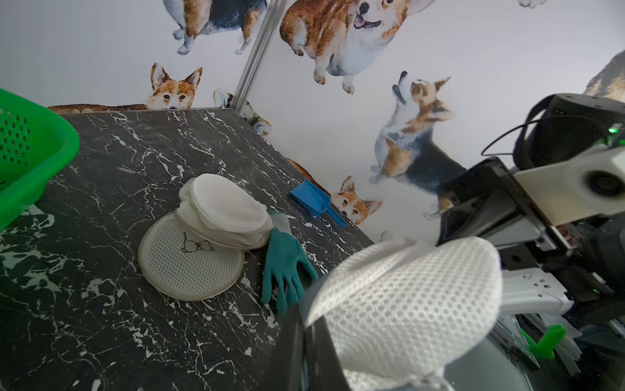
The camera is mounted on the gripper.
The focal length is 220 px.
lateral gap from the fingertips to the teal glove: left 4 cm
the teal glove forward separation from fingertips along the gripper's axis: 30 cm
